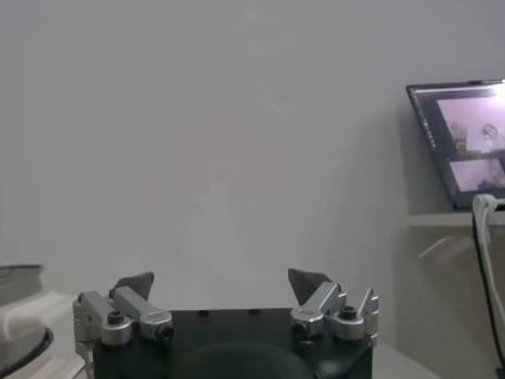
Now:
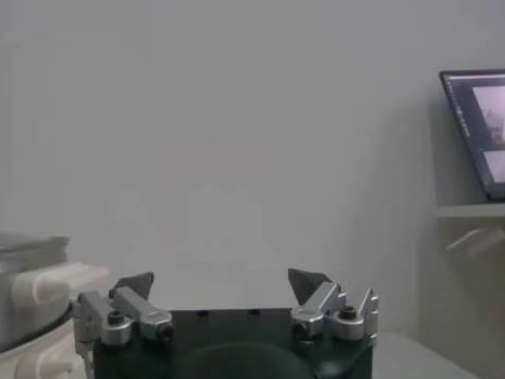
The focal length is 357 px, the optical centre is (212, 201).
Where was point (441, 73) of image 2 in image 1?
[408, 87]
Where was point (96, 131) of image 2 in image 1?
[72, 151]
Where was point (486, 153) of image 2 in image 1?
[451, 163]
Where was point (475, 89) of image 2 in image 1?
[439, 101]
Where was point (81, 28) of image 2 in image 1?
[55, 49]
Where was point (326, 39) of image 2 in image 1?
[297, 56]
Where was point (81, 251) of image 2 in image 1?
[60, 271]
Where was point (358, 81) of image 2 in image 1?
[330, 96]
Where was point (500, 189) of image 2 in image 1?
[465, 198]
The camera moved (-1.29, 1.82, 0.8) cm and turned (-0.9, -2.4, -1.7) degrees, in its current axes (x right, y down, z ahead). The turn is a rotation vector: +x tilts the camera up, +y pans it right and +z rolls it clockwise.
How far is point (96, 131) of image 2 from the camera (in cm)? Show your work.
In image 1: (72, 151)
Lens distortion: small
Corrected for the turn = (72, 151) rotated by (0.9, 2.4, 1.7) degrees = (90, 142)
Shift in y = 142 − 131 = 11 px
Pixels from centre = 142 − 201 = -59 px
Depth = (focal length × move down − pixels from centre × move ahead) ÷ shift = (357 × 1.82 − (-59) × 0.8) ÷ 11 = (649.74 − (-47.2)) ÷ 11 = 696.94 ÷ 11 = 63.4 cm
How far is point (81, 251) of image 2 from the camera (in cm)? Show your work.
In image 1: (60, 271)
Lens distortion: small
Corrected for the turn = (60, 271) rotated by (0.9, 2.4, 1.7) degrees = (76, 260)
Shift in y = 260 − 251 = 9 px, too small to triangulate
Estimated depth ≈ 63.1 cm
